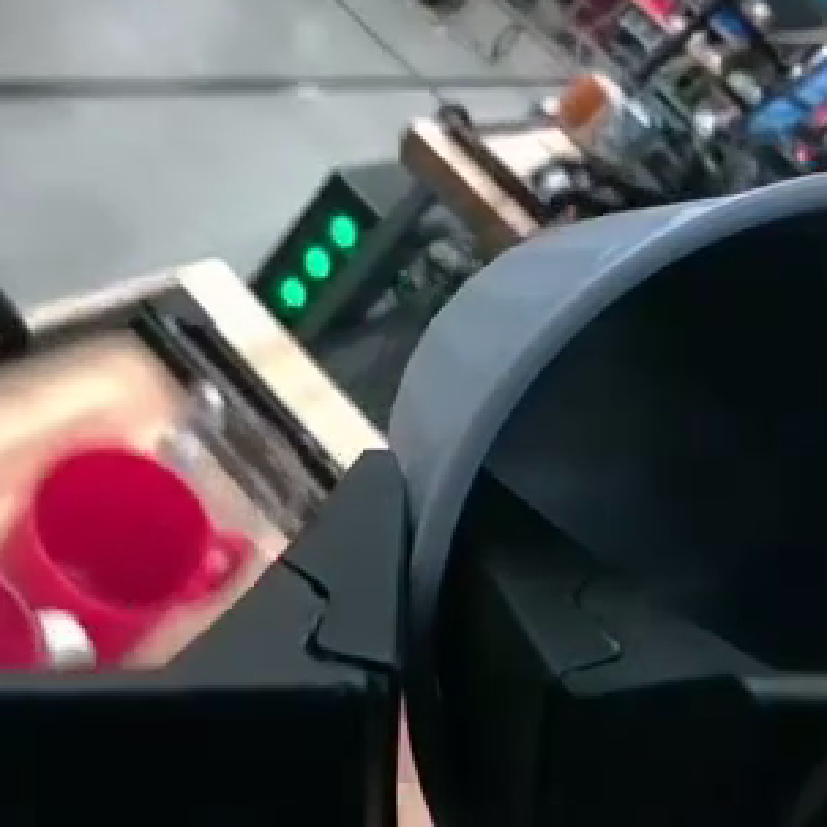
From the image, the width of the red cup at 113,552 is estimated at 0.08 m.
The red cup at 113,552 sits 0.42 m from the camera.
